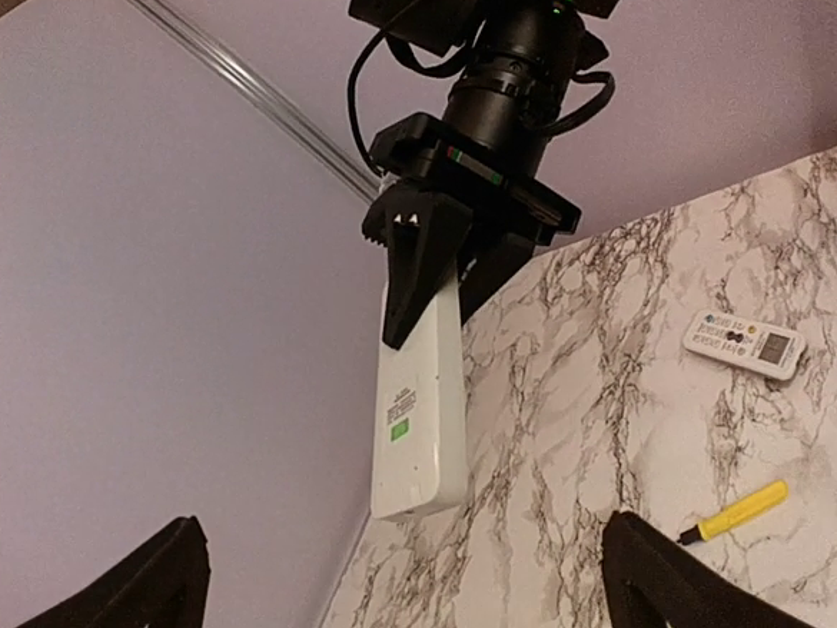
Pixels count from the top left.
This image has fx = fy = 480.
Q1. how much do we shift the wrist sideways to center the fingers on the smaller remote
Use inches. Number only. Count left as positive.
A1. -12.7

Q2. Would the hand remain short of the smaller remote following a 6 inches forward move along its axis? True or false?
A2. True.

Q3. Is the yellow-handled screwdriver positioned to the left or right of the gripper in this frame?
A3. right

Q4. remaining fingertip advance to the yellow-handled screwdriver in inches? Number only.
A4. 5.3

